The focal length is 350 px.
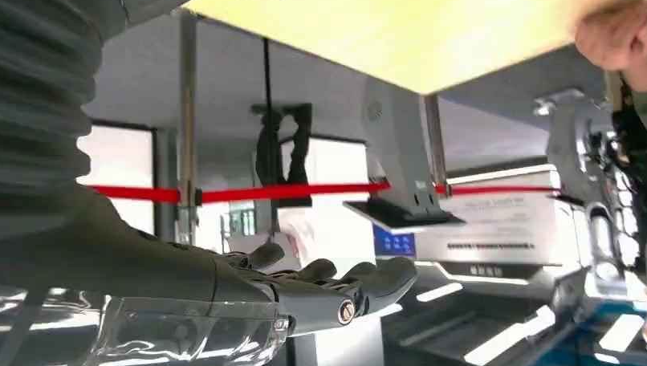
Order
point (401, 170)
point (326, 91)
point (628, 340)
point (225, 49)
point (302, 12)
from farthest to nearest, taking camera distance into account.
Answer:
point (628, 340) > point (326, 91) > point (225, 49) > point (401, 170) > point (302, 12)

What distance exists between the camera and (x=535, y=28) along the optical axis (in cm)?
45.4

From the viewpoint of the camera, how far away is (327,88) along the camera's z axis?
2619 mm

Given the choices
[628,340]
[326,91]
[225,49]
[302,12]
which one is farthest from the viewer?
[628,340]

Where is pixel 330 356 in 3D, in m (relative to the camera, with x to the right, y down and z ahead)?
(0.072, 1.785, 3.540)

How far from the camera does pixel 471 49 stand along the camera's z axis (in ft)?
1.649

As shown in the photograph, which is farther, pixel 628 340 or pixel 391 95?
pixel 628 340

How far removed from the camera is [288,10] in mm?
372

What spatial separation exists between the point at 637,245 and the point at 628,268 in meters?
0.122

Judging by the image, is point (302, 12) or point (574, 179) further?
point (574, 179)

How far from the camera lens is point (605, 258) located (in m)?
1.726

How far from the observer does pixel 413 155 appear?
150.6cm

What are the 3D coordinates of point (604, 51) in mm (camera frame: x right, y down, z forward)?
(364, -170, 442)

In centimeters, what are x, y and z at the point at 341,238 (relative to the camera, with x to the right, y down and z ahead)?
(20.5, 62.7, 390.0)

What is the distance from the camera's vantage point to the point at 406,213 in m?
1.418

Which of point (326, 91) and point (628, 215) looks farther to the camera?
point (326, 91)

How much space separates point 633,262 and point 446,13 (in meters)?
1.930

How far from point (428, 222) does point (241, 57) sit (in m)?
1.432

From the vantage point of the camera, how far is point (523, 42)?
0.493 m

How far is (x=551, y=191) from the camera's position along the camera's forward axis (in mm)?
3082

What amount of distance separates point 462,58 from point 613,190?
70.22 inches

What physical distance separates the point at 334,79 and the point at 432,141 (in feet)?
2.799

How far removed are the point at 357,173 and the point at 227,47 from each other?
2.441 m
